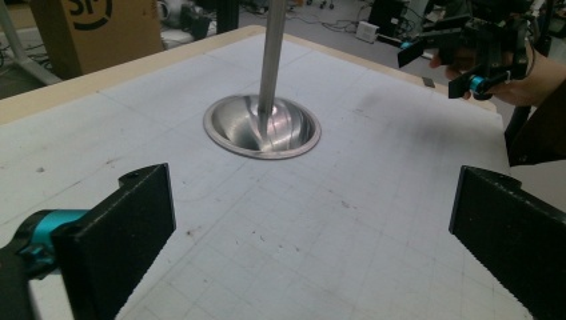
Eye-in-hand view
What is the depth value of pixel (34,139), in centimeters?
28.8 cm
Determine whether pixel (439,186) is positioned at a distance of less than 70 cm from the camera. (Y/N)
Y
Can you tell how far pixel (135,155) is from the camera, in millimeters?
293 mm
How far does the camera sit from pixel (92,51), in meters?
1.402 m
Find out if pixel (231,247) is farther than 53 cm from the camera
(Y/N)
N
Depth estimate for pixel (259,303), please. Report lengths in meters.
0.200 m
